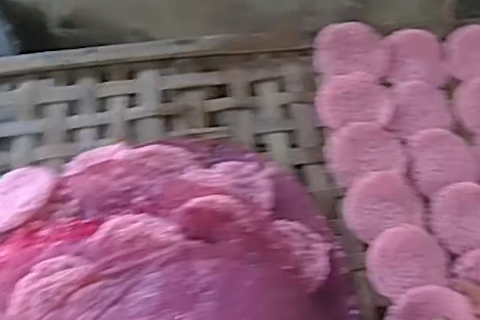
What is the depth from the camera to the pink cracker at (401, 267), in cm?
58.7
